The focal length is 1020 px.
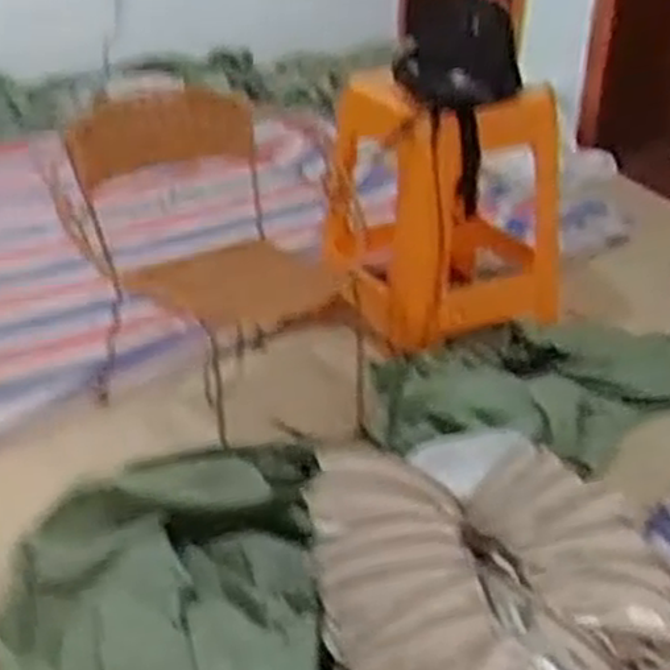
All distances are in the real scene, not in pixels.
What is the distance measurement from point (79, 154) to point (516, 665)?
0.959 m

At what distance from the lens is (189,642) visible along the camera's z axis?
1174 mm

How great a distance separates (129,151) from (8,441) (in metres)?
0.508

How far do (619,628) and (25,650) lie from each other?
68.2cm

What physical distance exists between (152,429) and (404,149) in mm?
616

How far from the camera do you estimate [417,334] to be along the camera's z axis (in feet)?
5.796

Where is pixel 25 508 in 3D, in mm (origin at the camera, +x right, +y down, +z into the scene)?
(-487, 273, 1574)

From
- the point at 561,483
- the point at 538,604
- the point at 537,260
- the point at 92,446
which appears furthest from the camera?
the point at 537,260

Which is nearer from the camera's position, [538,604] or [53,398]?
[538,604]

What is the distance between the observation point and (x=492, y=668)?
3.442 ft

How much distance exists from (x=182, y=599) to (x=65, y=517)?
257mm

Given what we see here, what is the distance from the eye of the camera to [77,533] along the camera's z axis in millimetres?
1370

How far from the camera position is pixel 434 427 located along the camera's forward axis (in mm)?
1719

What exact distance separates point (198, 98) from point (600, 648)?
1.046 m

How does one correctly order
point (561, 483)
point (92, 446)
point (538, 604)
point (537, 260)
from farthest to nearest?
point (537, 260) → point (92, 446) → point (561, 483) → point (538, 604)

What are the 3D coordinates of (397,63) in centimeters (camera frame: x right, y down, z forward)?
(10.1, -43.6, 169.1)

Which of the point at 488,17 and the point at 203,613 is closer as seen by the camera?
the point at 203,613

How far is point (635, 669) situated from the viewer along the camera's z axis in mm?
1100

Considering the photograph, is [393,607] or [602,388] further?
[602,388]

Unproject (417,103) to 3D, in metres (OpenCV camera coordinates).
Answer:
(0.130, -0.363, 1.644)

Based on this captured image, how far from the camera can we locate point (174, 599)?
1228 mm

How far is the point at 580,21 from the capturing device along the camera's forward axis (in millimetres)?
2696

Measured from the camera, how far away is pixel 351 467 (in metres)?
1.301
